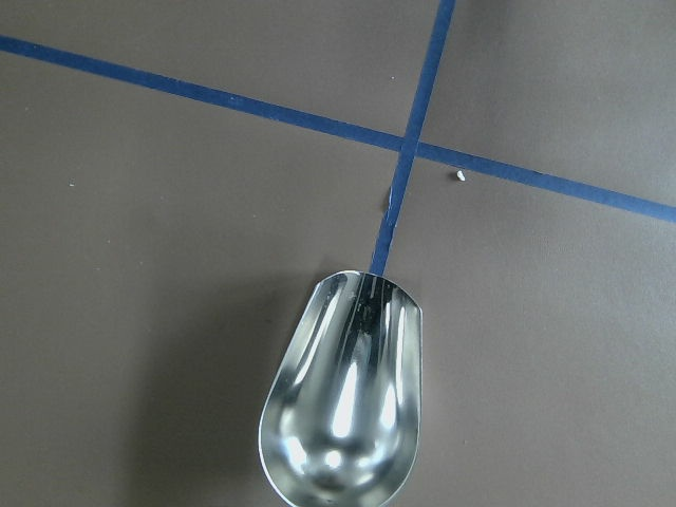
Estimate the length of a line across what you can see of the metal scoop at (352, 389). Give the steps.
Physical span ≈ 9.6 cm
Opposite edges: (272, 387), (419, 391)
Span in pixels = √((419 − 272)² + (391 − 387)²) = 147 px
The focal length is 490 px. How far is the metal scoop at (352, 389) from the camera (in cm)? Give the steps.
Depth = focal length × physical span ÷ span in pixels = 490 × 9.6 ÷ 147 = 32.0 cm
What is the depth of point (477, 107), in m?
0.33
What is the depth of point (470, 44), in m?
0.33
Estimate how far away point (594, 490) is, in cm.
34.1
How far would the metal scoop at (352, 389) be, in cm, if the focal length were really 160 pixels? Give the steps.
Depth = focal length × physical span ÷ span in pixels = 160 × 9.6 ÷ 147 = 10.4 cm
